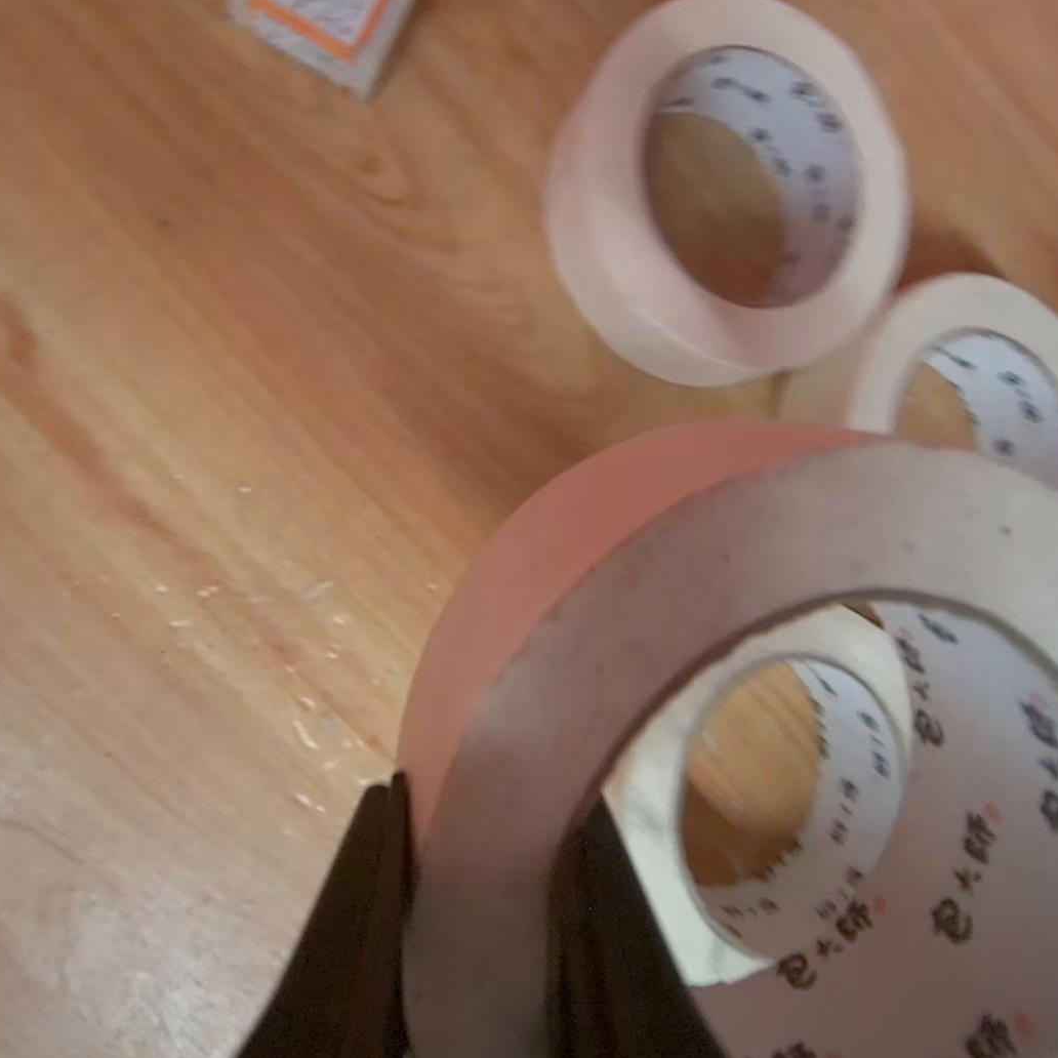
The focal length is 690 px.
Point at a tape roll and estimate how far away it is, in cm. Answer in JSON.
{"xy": [727, 52], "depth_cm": 22.5}
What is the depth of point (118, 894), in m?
0.188
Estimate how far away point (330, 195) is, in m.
0.220
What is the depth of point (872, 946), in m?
0.110
